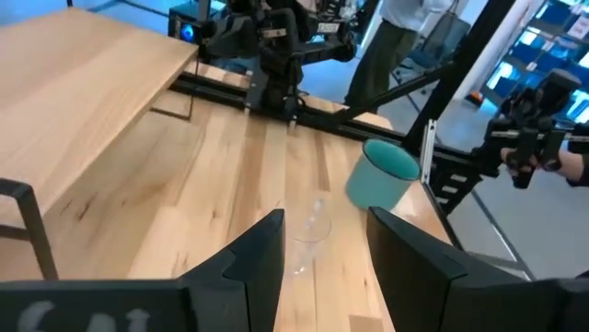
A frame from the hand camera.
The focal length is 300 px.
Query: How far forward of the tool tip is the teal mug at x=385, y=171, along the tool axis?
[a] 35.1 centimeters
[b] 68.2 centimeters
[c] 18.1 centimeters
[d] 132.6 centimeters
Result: a
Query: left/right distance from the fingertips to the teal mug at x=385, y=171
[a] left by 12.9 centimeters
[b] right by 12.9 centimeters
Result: b
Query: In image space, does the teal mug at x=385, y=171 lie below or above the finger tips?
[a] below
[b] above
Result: b
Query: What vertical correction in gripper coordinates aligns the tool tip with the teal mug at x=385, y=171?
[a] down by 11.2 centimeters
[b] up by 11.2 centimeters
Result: a
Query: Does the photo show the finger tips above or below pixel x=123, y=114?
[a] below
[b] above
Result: a
